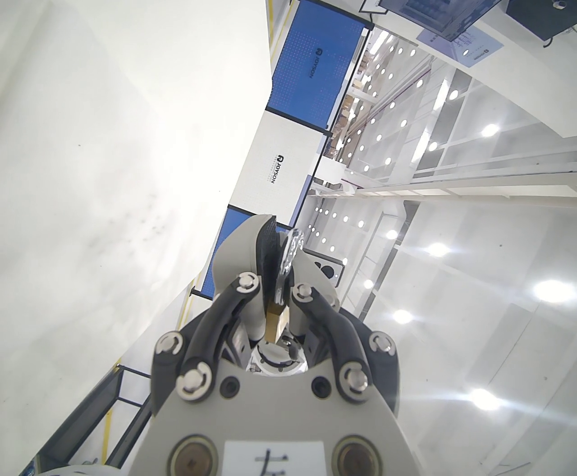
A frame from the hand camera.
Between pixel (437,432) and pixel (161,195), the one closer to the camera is pixel (161,195).
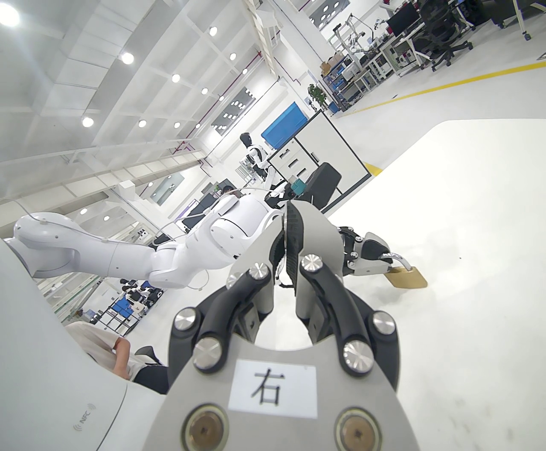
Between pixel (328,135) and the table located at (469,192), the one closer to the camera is the table located at (469,192).
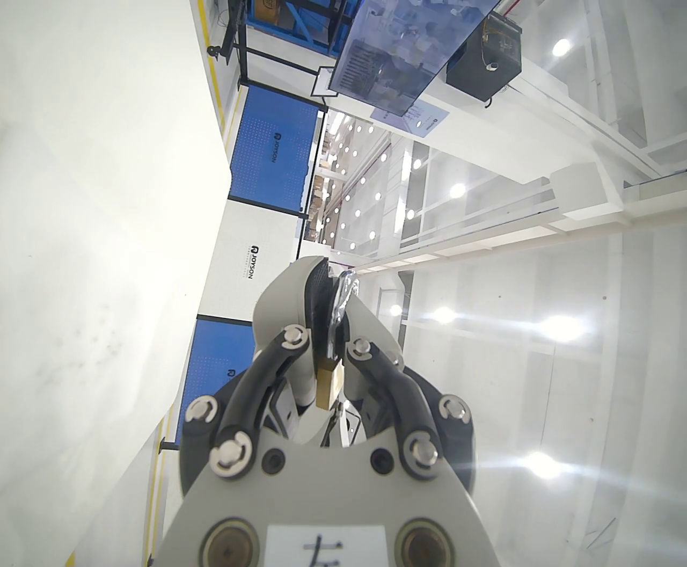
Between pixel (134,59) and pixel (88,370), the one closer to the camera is pixel (134,59).
